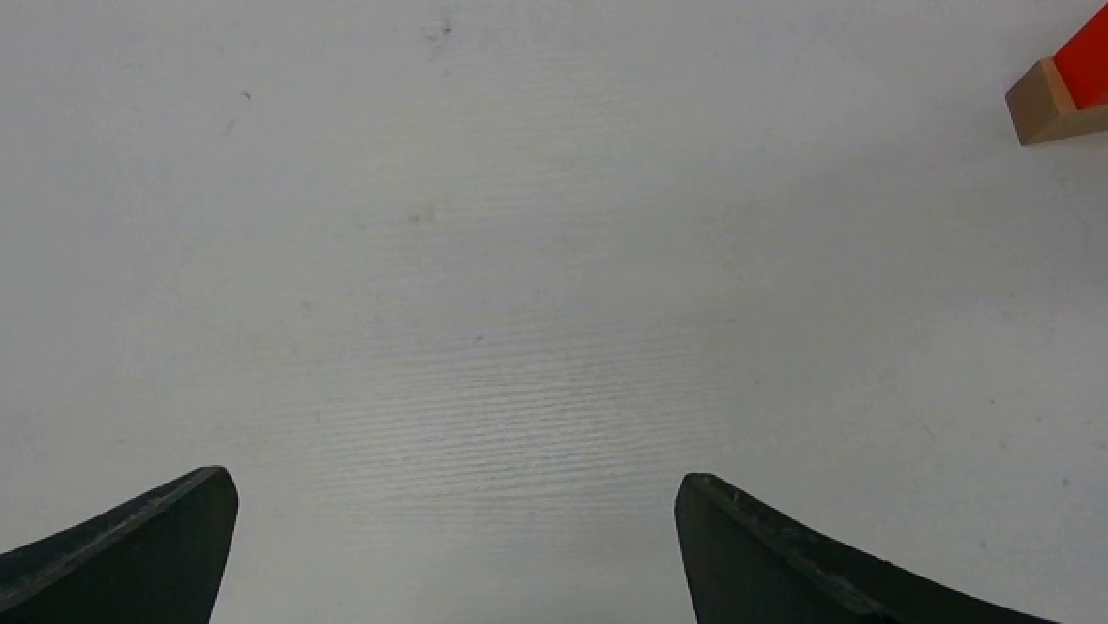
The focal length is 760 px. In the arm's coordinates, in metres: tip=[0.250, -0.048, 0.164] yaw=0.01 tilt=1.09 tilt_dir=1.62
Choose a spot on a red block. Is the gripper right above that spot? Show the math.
Red block: pixel (1077, 74)
Where the gripper would land: (499, 525)
Gap right in the image ≈ 0.217 m
Gap up in the image ≈ 0.163 m
Image right, in the arm's axes = (cos(yaw), sin(yaw)) = (cos(0.01), sin(0.01)) = (1.000, 0.010)
Image up, in the arm's axes = (-sin(yaw), cos(yaw)) = (-0.010, 1.000)
Move = gap right × image right + gap up × image up = 0.217 × (1.000, 0.010) + 0.163 × (-0.010, 1.000) = (0.215, 0.165) m
New position = tip + move = (0.250, -0.048) + (0.215, 0.165) = (0.465, 0.117) m
Distance to move = √(0.215² + 0.165²) = 0.271 m
Lined up (within 0.02 m)? 0.271 ≥ 0.02, so no
